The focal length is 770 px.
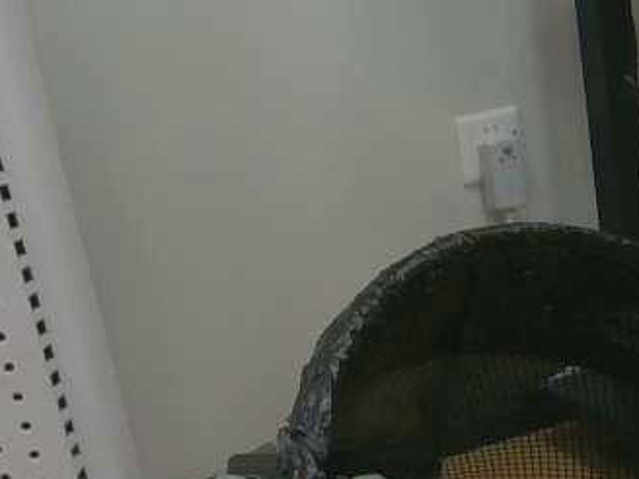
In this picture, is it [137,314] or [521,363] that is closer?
[521,363]

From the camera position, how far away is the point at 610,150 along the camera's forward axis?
877 millimetres

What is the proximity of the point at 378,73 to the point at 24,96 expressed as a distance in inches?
24.14

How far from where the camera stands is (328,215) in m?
0.937

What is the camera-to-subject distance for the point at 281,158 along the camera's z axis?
0.913 m

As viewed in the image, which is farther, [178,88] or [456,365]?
[178,88]

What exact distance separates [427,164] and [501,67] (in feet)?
0.490

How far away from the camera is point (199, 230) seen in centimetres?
89.6

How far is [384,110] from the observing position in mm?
941

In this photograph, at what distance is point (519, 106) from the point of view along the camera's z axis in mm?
989

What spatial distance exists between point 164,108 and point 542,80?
0.470 meters

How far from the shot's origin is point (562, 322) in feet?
0.948

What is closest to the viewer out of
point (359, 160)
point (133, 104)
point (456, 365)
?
point (456, 365)

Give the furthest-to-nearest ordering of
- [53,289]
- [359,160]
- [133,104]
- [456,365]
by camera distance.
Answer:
[359,160], [133,104], [53,289], [456,365]

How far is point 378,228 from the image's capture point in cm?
95.7

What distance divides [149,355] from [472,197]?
0.444 metres

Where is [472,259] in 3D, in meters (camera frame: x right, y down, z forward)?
(0.051, 0.007, 0.264)

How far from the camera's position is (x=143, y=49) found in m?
0.853

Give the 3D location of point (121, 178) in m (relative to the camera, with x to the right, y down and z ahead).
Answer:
(-0.226, -0.070, 0.863)

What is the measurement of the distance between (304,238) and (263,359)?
156mm

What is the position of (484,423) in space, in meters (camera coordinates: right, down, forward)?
(0.061, 0.069, 0.292)

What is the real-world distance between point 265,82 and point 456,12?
0.248 m

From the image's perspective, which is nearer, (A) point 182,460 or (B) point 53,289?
(B) point 53,289
